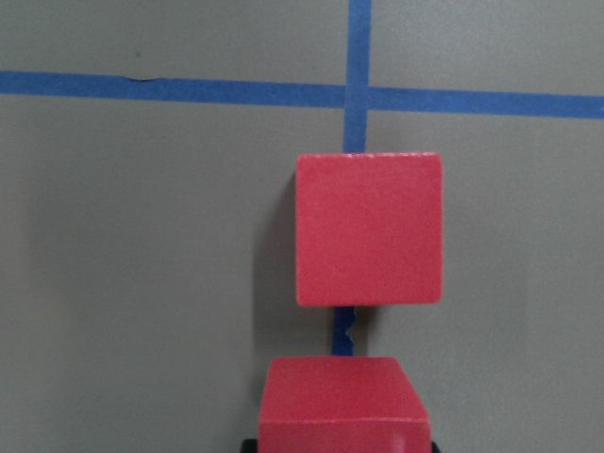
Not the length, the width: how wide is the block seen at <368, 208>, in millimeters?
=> roughly 49 mm
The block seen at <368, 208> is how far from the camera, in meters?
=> It's roughly 0.146 m from the lens.
